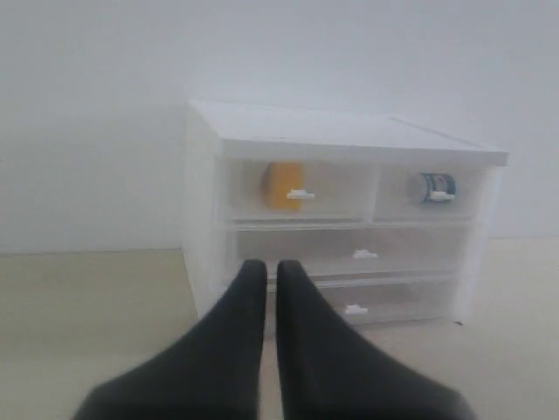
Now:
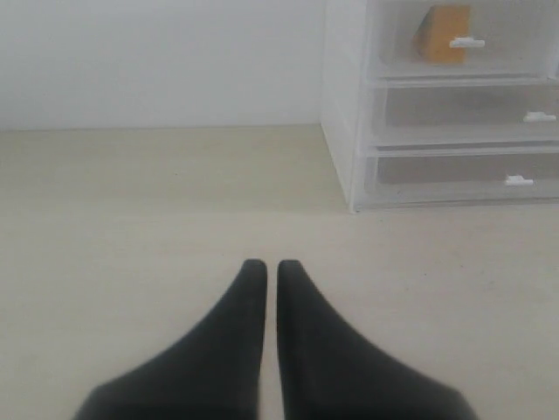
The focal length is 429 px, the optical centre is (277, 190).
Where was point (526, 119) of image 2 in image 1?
[354, 256]
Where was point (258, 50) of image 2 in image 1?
[118, 178]
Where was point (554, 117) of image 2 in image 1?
[375, 255]
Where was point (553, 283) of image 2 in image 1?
hidden
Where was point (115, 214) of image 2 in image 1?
out of view
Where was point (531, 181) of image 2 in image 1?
[366, 309]
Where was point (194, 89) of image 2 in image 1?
[42, 214]
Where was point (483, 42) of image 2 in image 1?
[313, 195]
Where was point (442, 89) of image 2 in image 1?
[284, 231]
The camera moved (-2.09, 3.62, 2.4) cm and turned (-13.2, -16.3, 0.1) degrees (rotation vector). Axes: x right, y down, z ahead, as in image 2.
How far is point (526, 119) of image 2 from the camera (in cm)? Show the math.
Same point in image 1: (354, 256)
Lens distortion: small
With the camera's turn undone = (354, 256) rotated by (13.2, 16.3, -0.1) degrees = (490, 157)
Shift in y = 157 − 119 = 38 px
Pixels from centre = 157 − 190 = -33 px
Depth = (focal length × move down − pixels from centre × move ahead) / shift = (429 × 3.62 − (-33) × 2.4) / 38 = (1552.98 − (-79.2)) / 38 = 1632.18 / 38 = 43.0 cm
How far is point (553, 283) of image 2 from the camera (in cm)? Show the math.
Same point in image 1: hidden, so can't triangulate
Depth by eye ≈ 38.6 cm
